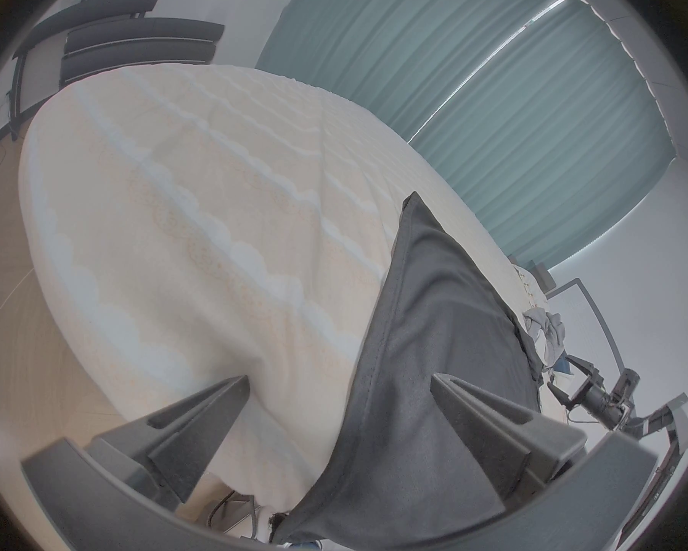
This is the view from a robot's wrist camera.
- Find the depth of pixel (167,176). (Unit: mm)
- 93 mm
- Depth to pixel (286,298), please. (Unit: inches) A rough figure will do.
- 4 in
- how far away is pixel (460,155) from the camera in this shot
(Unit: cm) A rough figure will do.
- 123 cm
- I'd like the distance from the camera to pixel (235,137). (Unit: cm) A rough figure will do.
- 15 cm
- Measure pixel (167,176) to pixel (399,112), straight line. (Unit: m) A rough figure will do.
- 1.71 m
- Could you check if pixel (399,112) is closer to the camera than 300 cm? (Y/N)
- Y
